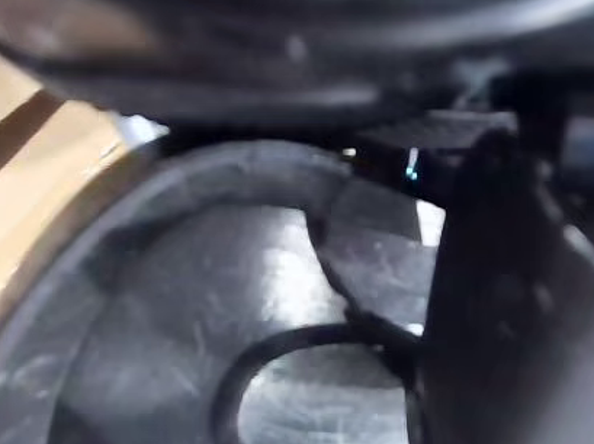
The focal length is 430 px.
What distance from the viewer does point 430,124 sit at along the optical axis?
6.2 cm

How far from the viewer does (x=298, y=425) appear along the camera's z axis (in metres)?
0.091

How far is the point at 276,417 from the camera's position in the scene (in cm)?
9.0

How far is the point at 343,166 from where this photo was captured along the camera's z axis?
0.076 metres

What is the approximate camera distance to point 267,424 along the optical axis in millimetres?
90

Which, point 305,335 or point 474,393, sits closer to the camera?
point 474,393

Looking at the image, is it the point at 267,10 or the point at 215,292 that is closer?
the point at 267,10

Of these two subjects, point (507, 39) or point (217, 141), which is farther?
point (217, 141)

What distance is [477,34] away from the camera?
45 mm

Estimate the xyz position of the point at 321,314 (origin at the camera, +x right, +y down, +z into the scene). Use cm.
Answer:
(0.5, 1.8, 8.6)

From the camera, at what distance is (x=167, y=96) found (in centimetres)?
5.8

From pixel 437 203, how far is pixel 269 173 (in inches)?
1.28

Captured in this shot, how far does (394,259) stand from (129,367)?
53 millimetres

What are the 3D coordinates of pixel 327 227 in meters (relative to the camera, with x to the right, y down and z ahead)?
(0.006, 0.001, 0.082)

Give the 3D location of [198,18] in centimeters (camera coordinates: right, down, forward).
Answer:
(-1.0, -2.2, 4.8)

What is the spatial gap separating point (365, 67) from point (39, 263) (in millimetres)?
57

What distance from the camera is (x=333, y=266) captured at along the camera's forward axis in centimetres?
8.3

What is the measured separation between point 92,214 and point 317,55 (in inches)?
1.75

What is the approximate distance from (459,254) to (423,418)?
30 mm

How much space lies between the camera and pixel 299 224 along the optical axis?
82mm
